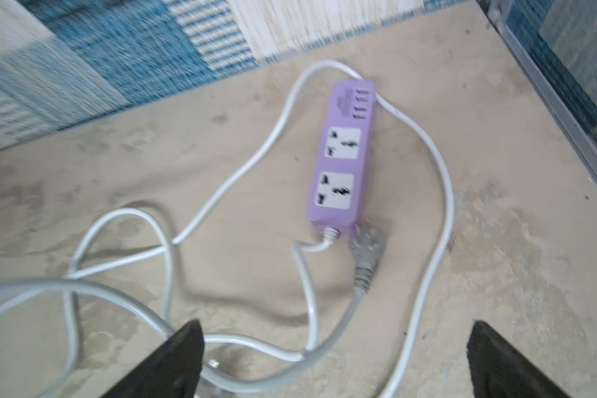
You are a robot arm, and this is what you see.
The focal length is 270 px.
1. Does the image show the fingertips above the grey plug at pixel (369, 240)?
no
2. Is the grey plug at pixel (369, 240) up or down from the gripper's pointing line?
down
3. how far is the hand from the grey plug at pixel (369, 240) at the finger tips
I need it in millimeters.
175
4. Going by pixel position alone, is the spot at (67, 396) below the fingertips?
yes
